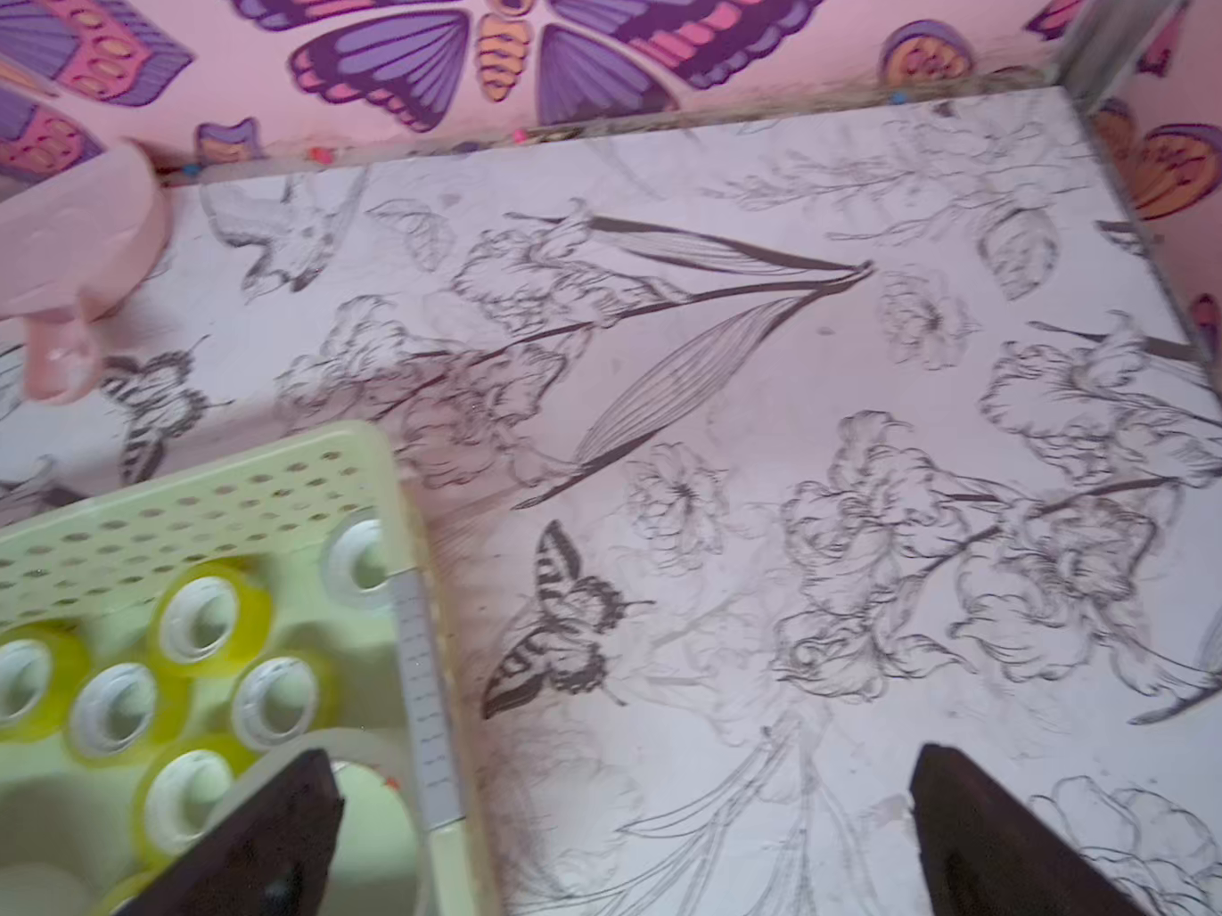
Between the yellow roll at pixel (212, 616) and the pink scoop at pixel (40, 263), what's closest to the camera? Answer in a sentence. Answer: Of the pink scoop at pixel (40, 263) and the yellow roll at pixel (212, 616), the one nearer the lens is the yellow roll.
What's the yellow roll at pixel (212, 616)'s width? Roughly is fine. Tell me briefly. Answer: The yellow roll at pixel (212, 616) is roughly 5 cm across.
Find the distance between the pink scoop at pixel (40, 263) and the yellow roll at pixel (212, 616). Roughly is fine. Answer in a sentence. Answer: A straight line from the pink scoop at pixel (40, 263) to the yellow roll at pixel (212, 616) would be 26 cm long.
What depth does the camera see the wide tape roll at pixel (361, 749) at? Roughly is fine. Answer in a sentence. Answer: The distance from the camera to the wide tape roll at pixel (361, 749) comes out to 23 cm.
